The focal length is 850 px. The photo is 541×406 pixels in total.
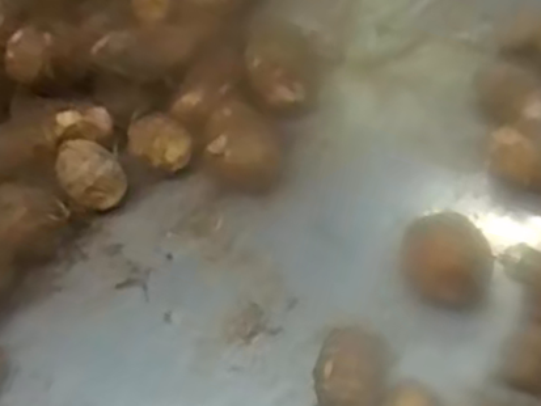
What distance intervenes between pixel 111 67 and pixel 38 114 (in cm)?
7.9

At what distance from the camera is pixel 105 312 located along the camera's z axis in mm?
621

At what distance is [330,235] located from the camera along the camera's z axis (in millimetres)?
609

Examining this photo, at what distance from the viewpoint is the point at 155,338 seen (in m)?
0.60

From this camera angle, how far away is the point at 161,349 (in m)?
0.59

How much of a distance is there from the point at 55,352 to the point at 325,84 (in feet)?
0.92

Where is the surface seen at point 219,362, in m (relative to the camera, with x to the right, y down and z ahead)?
(-0.032, 0.106, 0.574)

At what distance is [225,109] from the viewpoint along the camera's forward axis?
651 mm

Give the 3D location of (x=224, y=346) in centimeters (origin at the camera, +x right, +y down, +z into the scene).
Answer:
(-2.9, 9.7, 57.9)

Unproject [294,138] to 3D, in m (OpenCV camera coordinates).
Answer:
(0.020, -0.047, 0.656)

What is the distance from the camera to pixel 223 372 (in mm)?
570

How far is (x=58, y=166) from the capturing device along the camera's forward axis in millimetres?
649

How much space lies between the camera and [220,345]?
58.1 centimetres

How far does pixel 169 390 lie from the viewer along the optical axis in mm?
573

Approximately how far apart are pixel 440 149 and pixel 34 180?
288 mm
